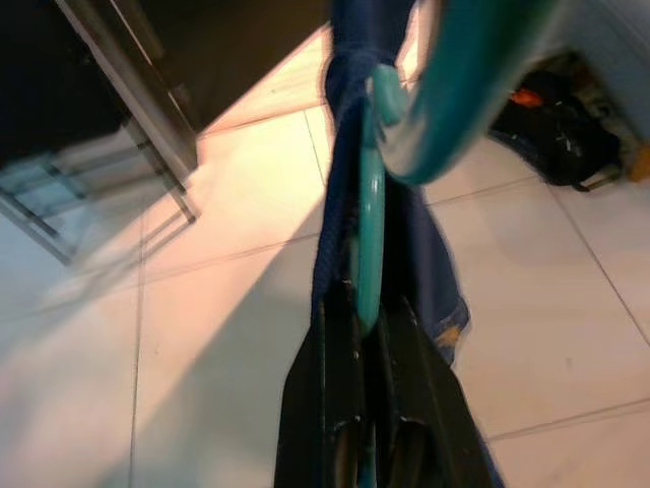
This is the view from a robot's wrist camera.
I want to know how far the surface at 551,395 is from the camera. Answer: 81 centimeters
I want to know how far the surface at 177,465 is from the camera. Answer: 84 centimeters
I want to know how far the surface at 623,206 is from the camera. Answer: 92 centimeters
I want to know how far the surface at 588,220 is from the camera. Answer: 92 centimeters
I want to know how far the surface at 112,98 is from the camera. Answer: 89 centimeters
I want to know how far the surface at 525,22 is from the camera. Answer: 8 centimeters
